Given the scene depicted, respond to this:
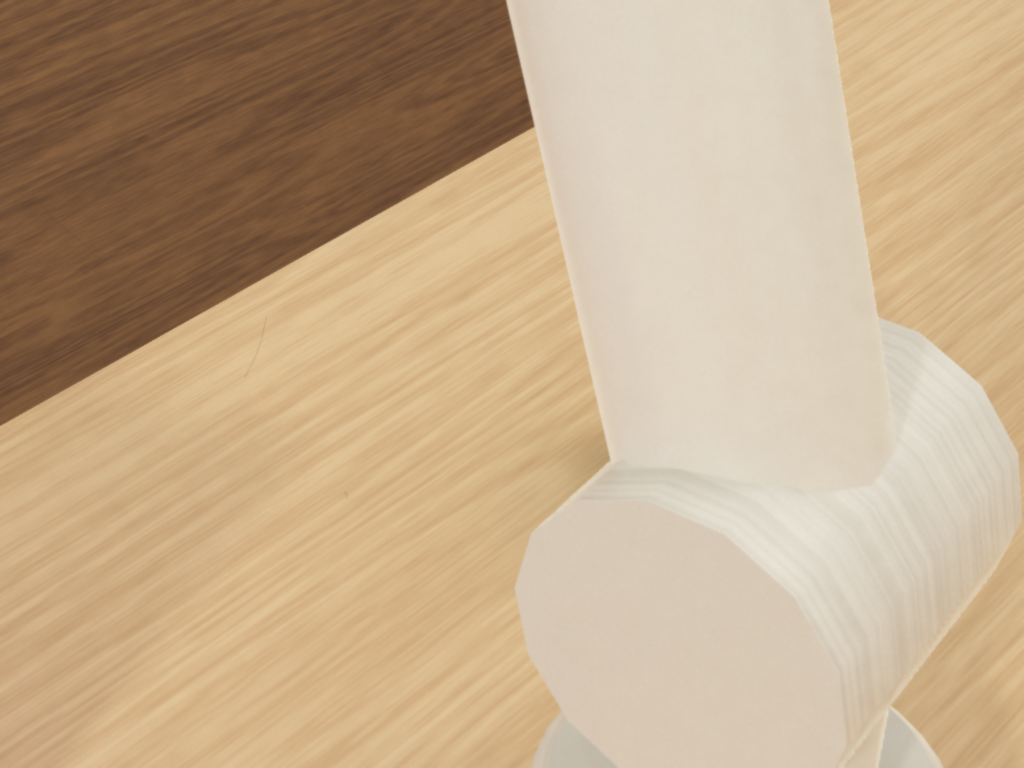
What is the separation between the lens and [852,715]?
0.359m

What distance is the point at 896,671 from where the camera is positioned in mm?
371

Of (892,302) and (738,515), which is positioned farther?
(892,302)

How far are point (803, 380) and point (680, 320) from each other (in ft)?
0.082

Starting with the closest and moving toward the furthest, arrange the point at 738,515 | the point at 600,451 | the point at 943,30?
the point at 738,515, the point at 600,451, the point at 943,30

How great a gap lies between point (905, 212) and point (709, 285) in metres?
0.380

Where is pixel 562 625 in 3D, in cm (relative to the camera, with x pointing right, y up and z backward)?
(1.0, -4.7, -38.9)

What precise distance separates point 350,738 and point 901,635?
174 millimetres

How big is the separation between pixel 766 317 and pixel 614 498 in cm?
4.4

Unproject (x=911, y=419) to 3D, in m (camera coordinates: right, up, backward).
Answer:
(0.077, -0.007, -0.387)

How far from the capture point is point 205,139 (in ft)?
3.306

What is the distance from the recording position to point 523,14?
0.342 metres

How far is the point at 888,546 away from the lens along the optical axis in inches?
14.52

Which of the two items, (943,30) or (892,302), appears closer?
(892,302)

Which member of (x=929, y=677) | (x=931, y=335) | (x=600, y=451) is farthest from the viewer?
(x=931, y=335)

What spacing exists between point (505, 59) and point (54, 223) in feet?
1.093

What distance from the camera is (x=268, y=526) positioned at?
1.843 feet

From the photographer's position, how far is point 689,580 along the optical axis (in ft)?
1.187

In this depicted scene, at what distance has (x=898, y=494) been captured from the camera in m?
0.375

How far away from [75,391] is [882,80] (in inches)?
13.87

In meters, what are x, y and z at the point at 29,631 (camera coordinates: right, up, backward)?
(-0.126, -0.065, -0.525)

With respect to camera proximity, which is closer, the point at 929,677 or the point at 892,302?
the point at 929,677

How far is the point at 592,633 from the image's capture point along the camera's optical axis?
0.385 metres
